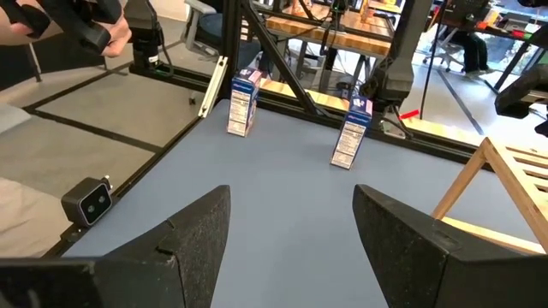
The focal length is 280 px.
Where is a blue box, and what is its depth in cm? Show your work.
Location: (356, 123)
Endpoints: (342, 167), (364, 97)
Span in the image = √((364 − 342)² + (167 − 97)²) = 73 px
Actual span ≈ 13.7 cm
Distance = focal length × actual span ÷ span in the image = 280 × 13.7 ÷ 73 = 52.5 cm
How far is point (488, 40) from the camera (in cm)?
331.3
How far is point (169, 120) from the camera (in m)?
1.887
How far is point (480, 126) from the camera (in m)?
2.538
